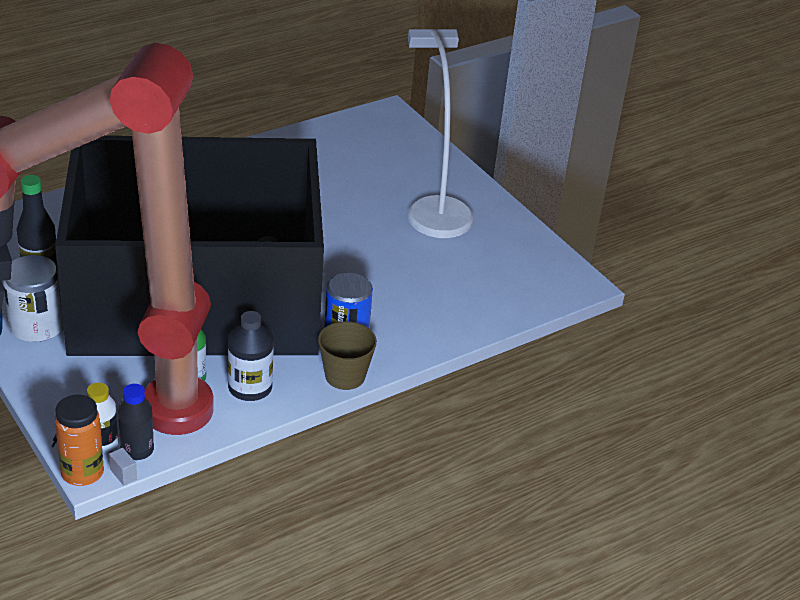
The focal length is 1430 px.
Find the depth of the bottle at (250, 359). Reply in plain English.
It's about 2.16 m away.
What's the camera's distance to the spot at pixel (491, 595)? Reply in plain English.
That's 3.02 m.
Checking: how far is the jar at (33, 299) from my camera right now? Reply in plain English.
Around 2.22 m.
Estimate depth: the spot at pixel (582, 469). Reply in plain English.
It's 3.33 m away.
